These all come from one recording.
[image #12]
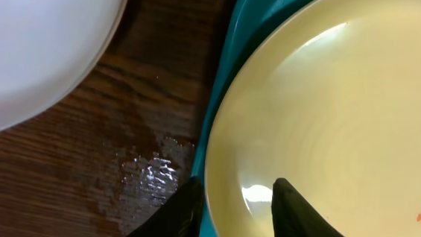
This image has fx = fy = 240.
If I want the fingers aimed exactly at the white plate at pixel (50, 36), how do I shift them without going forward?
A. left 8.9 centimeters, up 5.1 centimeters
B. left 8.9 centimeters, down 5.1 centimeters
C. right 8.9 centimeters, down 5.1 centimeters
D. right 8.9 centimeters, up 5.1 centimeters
A
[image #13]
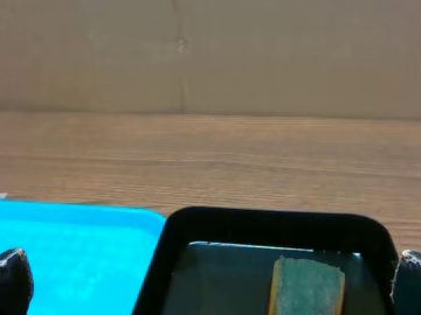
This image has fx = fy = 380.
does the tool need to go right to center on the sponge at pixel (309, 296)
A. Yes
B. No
A
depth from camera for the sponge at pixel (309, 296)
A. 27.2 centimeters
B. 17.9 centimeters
A
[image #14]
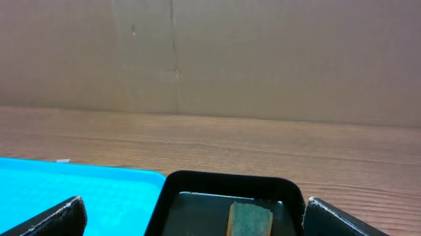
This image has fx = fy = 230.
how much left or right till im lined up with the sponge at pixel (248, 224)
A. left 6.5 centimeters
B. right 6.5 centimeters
B
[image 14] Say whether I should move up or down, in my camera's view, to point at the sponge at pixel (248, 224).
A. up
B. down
B
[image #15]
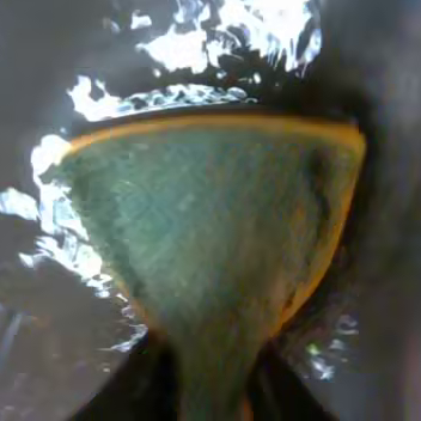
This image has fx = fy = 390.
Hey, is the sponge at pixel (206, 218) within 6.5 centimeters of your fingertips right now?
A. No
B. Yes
B
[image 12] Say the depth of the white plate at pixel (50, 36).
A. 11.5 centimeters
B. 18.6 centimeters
A
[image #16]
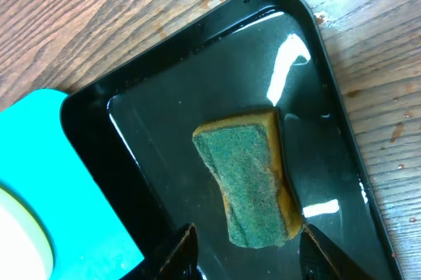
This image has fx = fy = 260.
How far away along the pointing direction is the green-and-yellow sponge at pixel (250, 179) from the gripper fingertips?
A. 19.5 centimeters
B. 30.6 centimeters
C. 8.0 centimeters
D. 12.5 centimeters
C
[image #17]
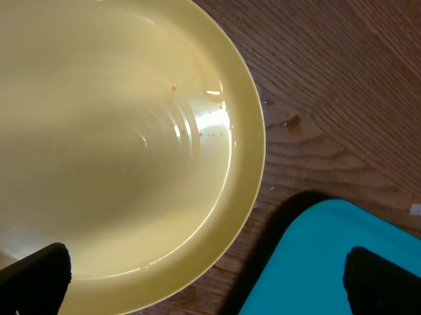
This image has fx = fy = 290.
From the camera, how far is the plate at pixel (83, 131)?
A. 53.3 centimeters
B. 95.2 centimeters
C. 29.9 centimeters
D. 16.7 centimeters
D
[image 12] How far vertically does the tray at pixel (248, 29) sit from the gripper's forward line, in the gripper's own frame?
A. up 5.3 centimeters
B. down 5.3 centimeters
A
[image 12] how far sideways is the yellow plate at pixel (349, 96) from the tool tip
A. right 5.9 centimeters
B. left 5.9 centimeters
A
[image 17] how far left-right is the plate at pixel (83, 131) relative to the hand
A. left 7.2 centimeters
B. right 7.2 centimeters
A
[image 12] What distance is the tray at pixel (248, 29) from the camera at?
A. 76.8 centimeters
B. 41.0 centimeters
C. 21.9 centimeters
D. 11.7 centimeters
D
